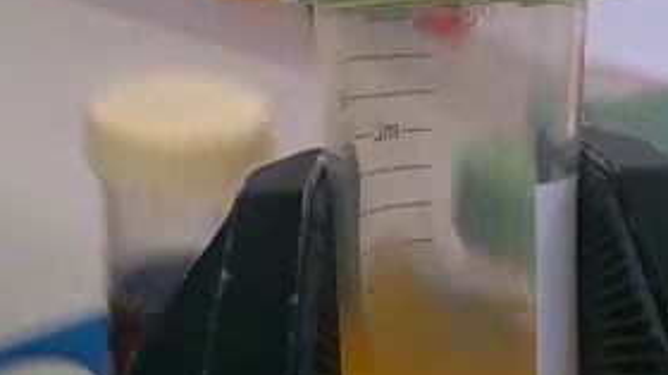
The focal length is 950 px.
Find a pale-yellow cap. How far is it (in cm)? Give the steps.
Pixel: (165, 130)
Edges: (87, 133), (270, 133)
Apparent span = 270 - 87 = 183 px
Physical span ≈ 3.3 cm
Depth = focal length × physical span / apparent span = 950 × 3.3 / 183 = 17.1 cm
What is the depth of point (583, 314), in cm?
9.3
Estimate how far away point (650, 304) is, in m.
0.07
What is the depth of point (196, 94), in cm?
18.3
